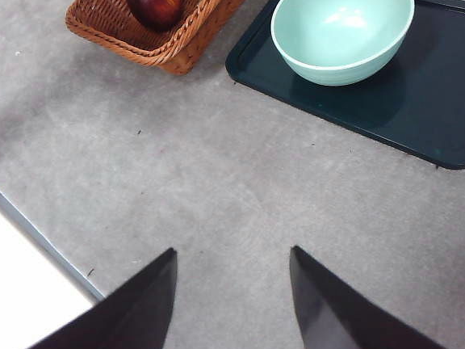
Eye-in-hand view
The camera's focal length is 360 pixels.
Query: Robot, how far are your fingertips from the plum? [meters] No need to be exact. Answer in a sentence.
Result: The Euclidean distance from the gripper fingertips to the plum is 0.39m.
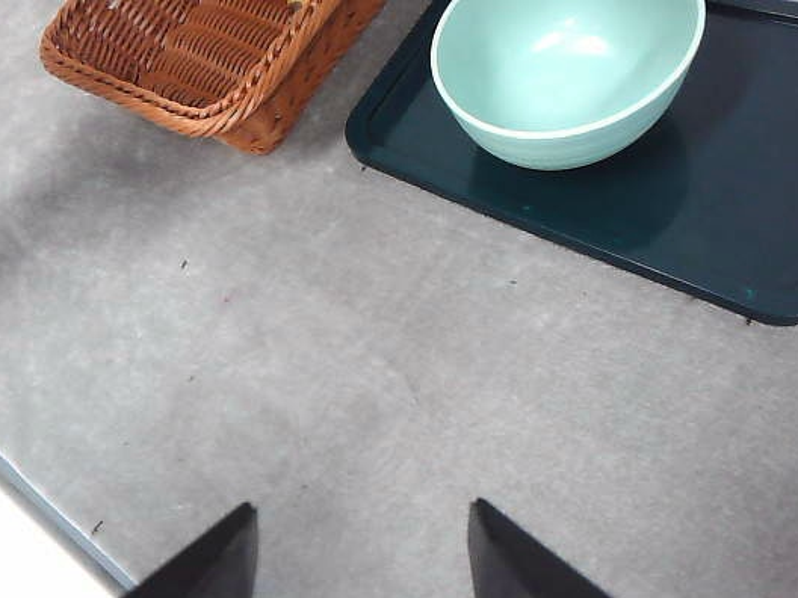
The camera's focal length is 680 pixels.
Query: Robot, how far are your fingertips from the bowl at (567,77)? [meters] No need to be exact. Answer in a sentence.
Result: The Euclidean distance from the gripper fingertips to the bowl is 0.32m.
